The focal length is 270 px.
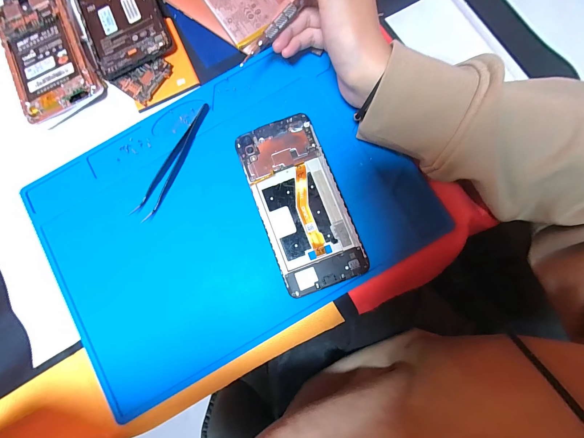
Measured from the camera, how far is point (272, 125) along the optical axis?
245 millimetres

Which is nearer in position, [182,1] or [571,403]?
[571,403]

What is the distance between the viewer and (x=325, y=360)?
0.41 meters

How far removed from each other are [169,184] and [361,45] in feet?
0.63

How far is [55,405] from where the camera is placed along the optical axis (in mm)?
226

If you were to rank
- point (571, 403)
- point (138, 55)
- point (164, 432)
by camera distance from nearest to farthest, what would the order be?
point (571, 403) < point (138, 55) < point (164, 432)

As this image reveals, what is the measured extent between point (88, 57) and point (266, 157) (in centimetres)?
20.8

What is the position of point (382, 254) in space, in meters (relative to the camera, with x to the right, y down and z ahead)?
(0.077, 0.030, 0.231)

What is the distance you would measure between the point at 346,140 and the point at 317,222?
0.08 meters

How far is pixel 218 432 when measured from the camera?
460mm

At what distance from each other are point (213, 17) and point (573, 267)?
390 mm

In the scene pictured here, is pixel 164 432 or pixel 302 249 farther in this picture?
pixel 164 432

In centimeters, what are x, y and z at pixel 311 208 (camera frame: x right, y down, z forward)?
(1.6, -0.9, 23.7)

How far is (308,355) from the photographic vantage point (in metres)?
0.41

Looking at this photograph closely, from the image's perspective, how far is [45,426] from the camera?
0.735 feet

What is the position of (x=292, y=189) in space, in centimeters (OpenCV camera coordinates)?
(0.0, -2.6, 24.0)

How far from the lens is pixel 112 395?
227mm

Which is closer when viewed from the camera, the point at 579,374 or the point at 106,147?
the point at 579,374

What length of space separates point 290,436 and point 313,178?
0.26 m

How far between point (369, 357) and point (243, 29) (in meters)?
0.41

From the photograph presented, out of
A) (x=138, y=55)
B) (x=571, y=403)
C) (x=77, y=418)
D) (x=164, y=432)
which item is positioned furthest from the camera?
(x=164, y=432)

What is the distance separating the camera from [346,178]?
24.3 cm

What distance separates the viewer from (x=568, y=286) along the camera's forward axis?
0.765ft
